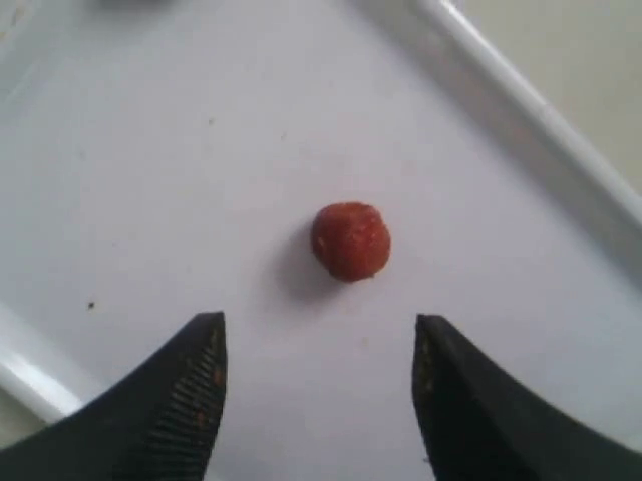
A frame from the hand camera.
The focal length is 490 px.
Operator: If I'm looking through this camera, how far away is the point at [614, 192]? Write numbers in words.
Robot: seven inches
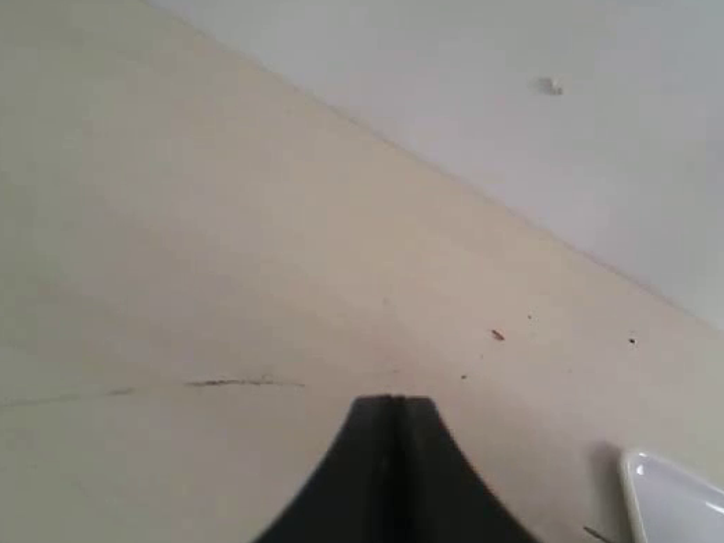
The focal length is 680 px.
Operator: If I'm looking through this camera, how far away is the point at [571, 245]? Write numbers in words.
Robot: twenty-six inches
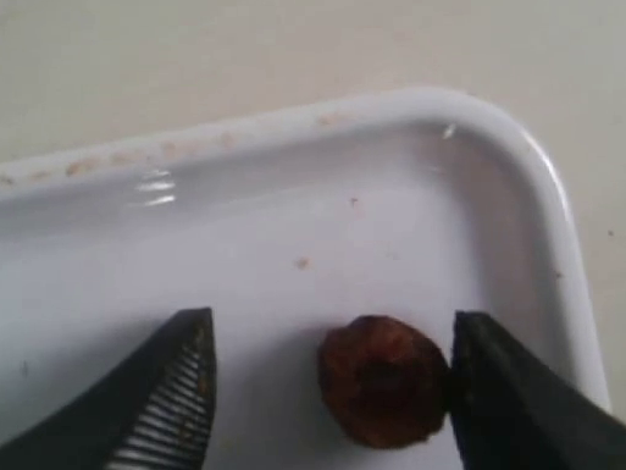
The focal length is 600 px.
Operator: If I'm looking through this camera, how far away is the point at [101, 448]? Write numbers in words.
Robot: three inches
